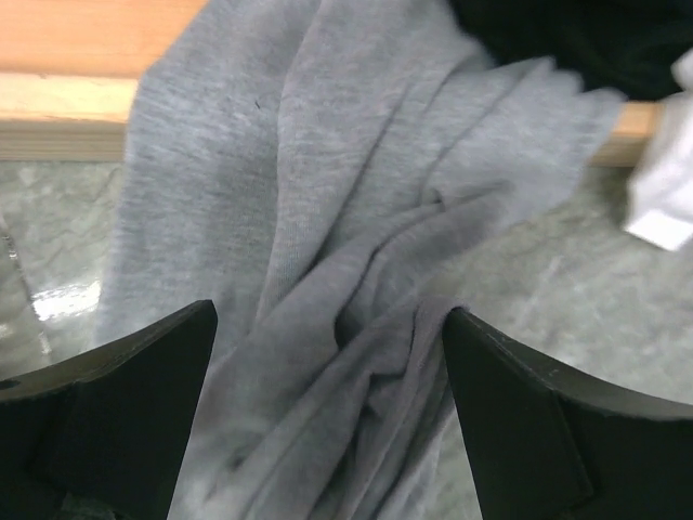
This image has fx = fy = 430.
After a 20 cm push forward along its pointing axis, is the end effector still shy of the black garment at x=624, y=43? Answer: No
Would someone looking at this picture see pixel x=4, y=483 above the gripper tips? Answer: No
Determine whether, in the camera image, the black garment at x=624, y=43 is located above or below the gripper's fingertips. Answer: Above
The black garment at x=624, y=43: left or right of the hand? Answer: Right
